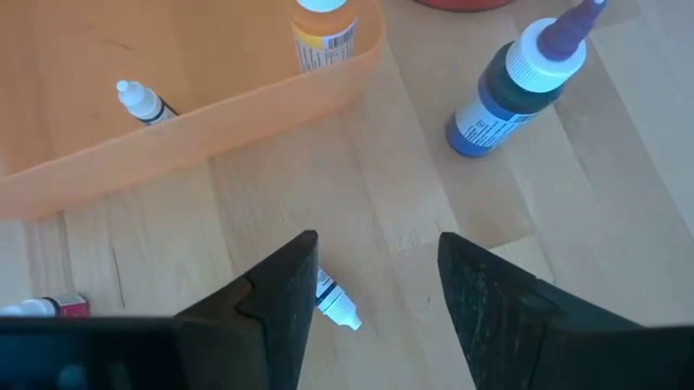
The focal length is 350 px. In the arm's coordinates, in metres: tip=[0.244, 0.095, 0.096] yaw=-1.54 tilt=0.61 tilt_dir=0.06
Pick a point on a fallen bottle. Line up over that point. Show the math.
Fallen bottle: at (337, 303)
Spot straight below the gripper: (368, 268)
Gap right in the picture ≈ -0.019 m
Gap up in the picture ≈ -0.019 m
Picture right, in the arm's axes = (cos(yaw), sin(yaw)) = (cos(-1.54), sin(-1.54)) = (0.031, -1.000)
Picture up, in the arm's axes = (-sin(yaw), cos(yaw)) = (1.000, 0.031)
Move = gap right · picture right + gap up · picture up = -0.019 · (0.031, -1.000) + (-0.019) · (1.000, 0.031) = (-0.020, 0.018) m
New position = tip + move = (0.244, 0.095) + (-0.020, 0.018) = (0.224, 0.113) m
Length of the move = √((-0.020)² + 0.018²) = 0.027 m
Lined up already (within 0.02 m)? 0.027 ≥ 0.02, so no
